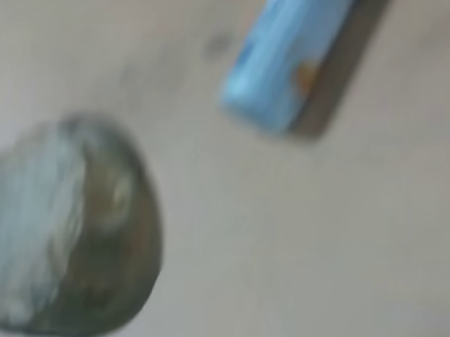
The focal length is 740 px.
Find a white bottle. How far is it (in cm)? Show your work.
Pixel: (271, 80)
Edges: (259, 18), (327, 52)
Apparent size = sqrt((327 - 259)^2 + (52 - 18)^2) = 76 px
Actual size: about 4.9 cm
Depth = focal length * actual size / apparent size = 740 * 4.9 / 76 = 47.7 cm
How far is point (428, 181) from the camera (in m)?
0.415
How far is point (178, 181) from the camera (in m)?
0.549
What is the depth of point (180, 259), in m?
0.515
